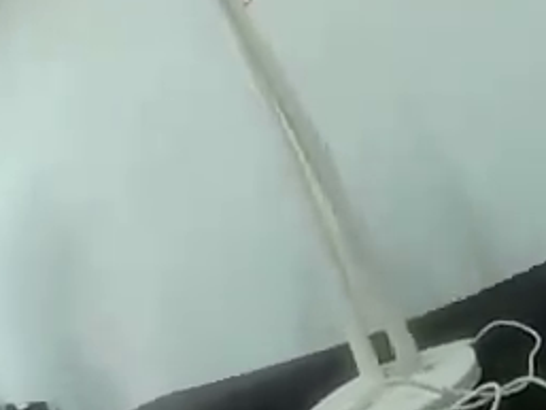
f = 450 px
**Distance of the surface at 32,168 relative to the surface at 485,300?**
1285 mm

**Need depth of the surface at 26,368 from the camera.**
1557 mm

**Is it the surface at 209,115 or the surface at 485,300 that's farther from the camera?**
the surface at 209,115

